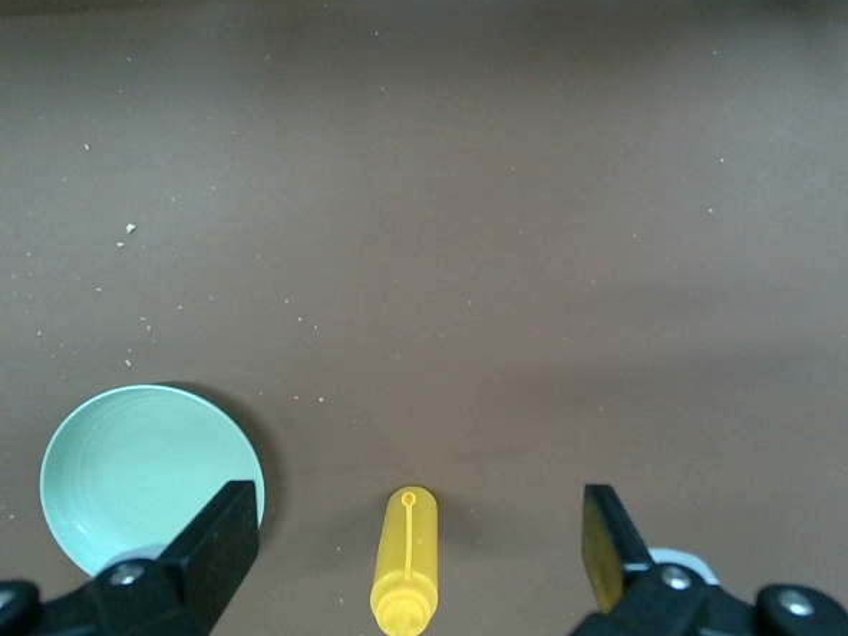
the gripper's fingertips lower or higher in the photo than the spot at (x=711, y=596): Higher
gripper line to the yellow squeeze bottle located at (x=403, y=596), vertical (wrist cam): Down: 174mm
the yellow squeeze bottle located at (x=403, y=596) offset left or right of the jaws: Left: 28mm
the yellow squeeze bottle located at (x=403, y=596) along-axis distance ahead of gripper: 201mm
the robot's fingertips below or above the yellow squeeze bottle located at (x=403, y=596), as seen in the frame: Above
